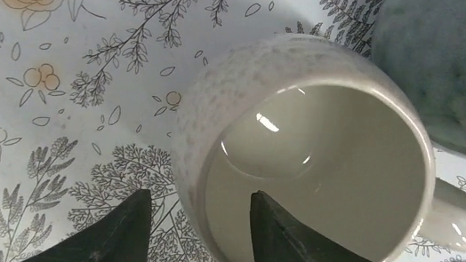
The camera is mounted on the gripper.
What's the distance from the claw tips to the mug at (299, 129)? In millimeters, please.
About 72 mm.
